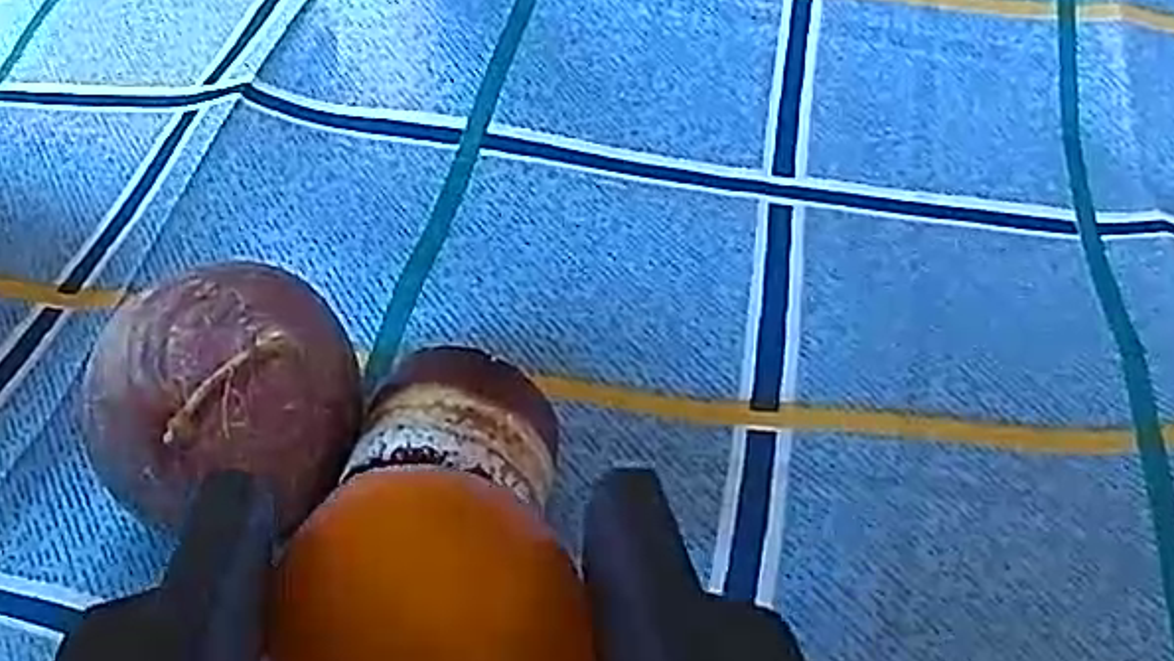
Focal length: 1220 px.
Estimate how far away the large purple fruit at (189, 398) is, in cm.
19.7
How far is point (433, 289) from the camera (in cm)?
26.1
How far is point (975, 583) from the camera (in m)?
0.181
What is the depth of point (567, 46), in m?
0.327
